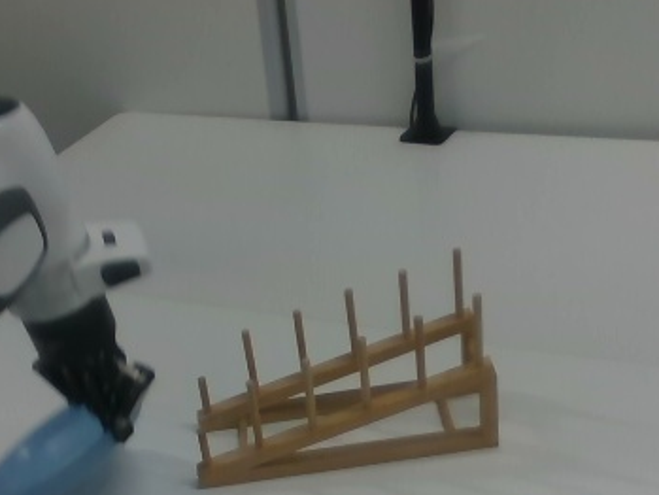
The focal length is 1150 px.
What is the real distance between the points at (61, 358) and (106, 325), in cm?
4.7
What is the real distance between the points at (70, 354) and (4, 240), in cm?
16.7
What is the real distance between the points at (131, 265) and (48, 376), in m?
0.174
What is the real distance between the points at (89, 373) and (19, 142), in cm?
23.1
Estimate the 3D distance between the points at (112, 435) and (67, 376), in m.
0.085
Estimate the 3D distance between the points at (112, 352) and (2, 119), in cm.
23.6
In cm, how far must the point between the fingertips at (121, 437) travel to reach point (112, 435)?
1.4
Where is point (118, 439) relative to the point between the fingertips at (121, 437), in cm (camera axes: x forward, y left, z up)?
-1.6, 0.2, -0.1
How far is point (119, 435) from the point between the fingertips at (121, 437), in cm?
1.7
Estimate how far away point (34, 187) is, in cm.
87.1
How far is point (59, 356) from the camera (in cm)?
97.4
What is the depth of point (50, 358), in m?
0.980
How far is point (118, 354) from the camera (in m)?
1.003
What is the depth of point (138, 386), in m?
0.997
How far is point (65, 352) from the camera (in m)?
0.971
